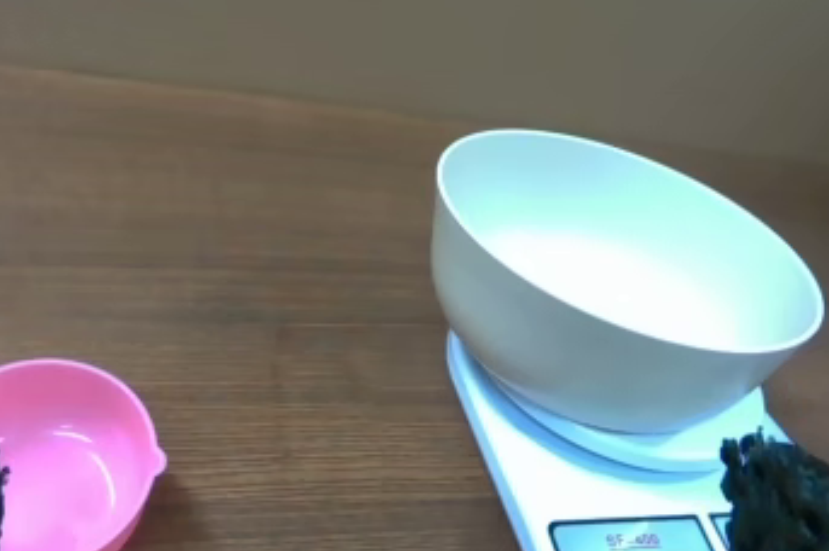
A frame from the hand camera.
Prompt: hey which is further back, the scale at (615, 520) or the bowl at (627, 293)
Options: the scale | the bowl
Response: the bowl

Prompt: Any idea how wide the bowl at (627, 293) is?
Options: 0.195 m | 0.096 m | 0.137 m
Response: 0.137 m

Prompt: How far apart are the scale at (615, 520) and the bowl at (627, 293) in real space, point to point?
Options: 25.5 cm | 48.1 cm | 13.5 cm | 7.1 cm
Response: 13.5 cm

